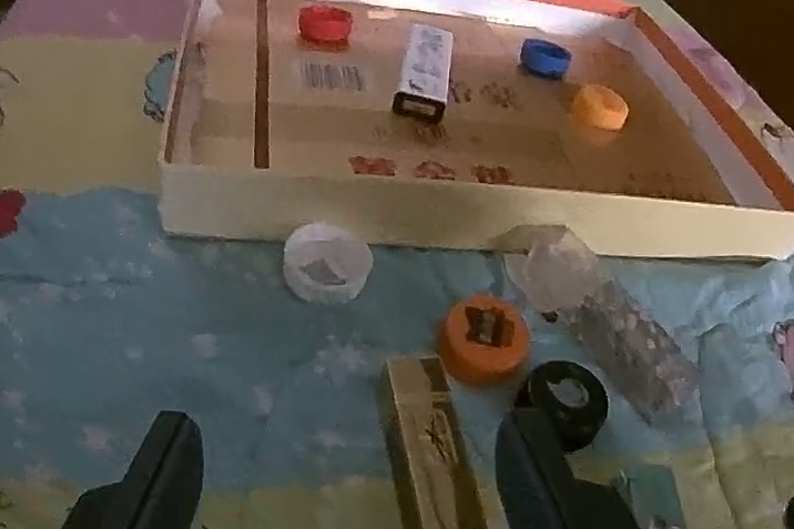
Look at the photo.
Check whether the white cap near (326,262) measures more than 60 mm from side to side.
nope

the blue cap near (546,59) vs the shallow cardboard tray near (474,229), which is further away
The blue cap is deeper.

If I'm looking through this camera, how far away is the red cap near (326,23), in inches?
It's 14.1 in away.

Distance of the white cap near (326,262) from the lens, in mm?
It's about 237 mm away.

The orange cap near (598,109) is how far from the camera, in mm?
That's 340 mm.

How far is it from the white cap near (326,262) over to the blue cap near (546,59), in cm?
Just about 20.9 cm.

